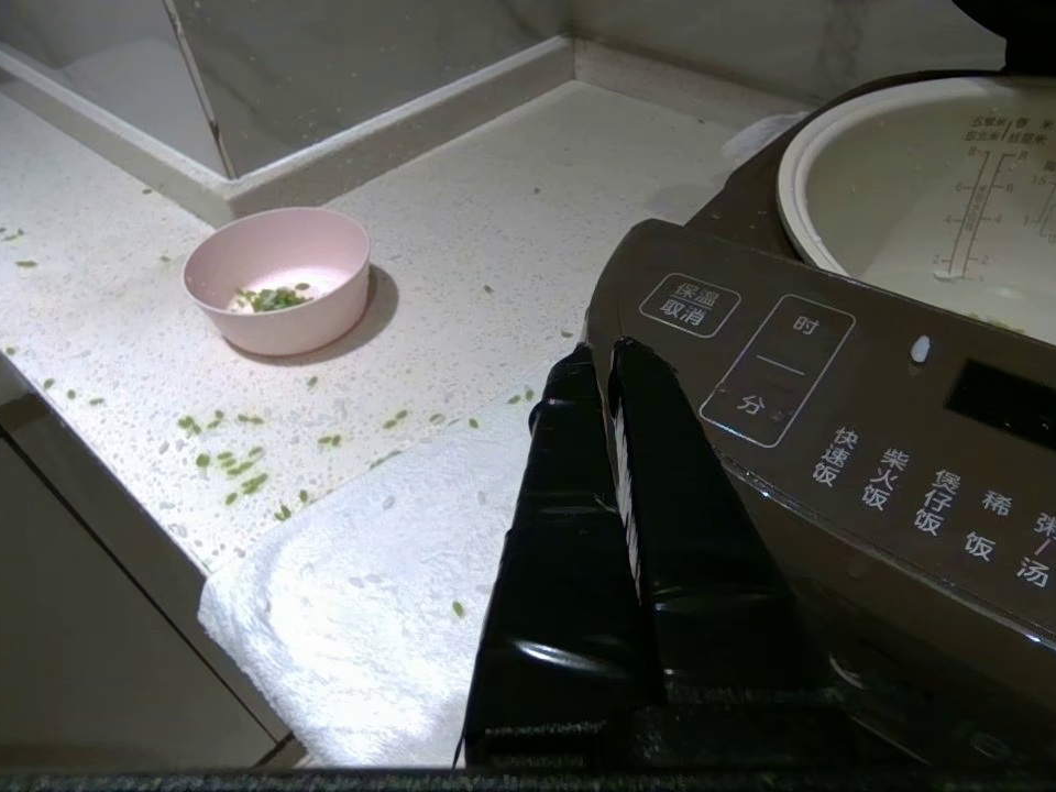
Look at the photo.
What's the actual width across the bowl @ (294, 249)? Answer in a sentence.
The real-world width of the bowl @ (294, 249) is close to 11.8 cm.
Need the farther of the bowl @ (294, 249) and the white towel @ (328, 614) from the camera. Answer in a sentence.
Between the bowl @ (294, 249) and the white towel @ (328, 614), the greater distance from the camera belongs to the bowl.
